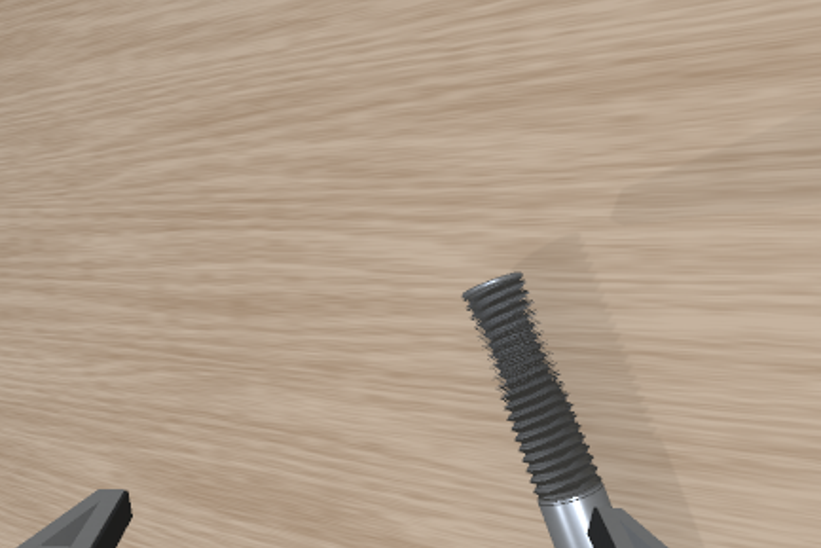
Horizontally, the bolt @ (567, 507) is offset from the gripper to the right.
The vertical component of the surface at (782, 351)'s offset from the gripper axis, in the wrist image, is 0.3 centimeters up.
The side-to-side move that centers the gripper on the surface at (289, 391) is 3.3 centimeters left.
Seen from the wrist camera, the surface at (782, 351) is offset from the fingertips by 11.4 centimeters right.
